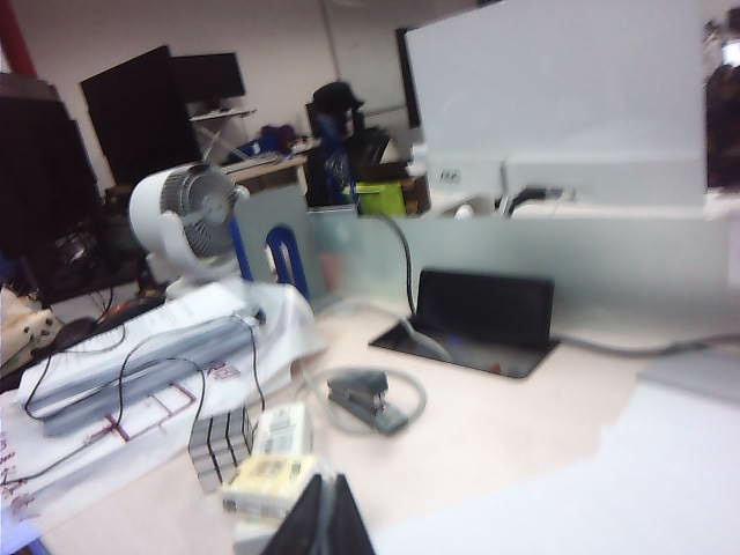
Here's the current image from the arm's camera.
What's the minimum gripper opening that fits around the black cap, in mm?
177 mm.
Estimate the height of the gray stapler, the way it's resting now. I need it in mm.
60 mm.
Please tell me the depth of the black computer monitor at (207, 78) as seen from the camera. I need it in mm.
3805 mm.
